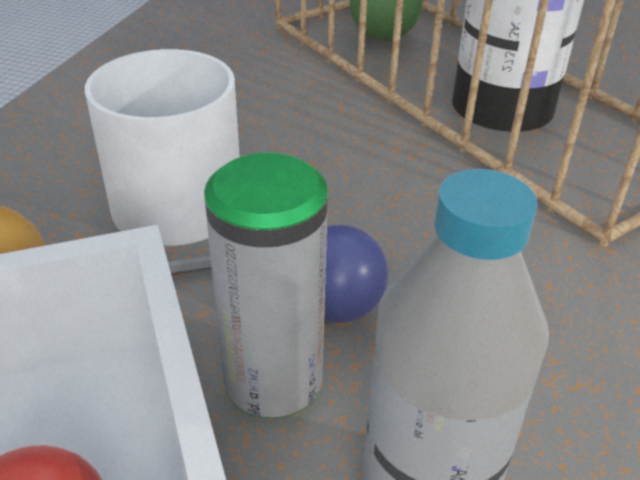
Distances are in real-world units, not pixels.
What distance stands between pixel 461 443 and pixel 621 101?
0.460 metres

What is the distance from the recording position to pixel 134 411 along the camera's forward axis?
0.376m

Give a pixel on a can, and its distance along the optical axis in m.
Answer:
[269, 279], 0.310 m

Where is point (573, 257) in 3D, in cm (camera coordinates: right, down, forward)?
(16.7, 1.2, 47.9)

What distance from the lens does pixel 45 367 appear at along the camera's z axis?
0.397 m

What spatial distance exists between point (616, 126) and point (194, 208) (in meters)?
0.365

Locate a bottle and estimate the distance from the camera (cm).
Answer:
[458,340], 23.4 cm

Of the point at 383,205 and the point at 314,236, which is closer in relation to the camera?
the point at 314,236

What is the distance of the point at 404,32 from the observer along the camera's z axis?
70.4cm

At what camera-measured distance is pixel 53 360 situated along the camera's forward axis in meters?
0.397

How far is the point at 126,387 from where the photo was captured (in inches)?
15.27

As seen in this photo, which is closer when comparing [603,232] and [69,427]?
[69,427]

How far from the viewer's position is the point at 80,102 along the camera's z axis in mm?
623

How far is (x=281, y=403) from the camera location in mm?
366

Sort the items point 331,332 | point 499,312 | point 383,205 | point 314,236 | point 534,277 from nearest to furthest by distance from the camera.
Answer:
point 499,312, point 314,236, point 331,332, point 534,277, point 383,205

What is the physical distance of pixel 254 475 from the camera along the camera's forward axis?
0.352m

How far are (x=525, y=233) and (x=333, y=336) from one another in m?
0.217

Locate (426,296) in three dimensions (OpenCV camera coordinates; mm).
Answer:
(35, 19, 238)

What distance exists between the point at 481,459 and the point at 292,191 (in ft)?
0.423
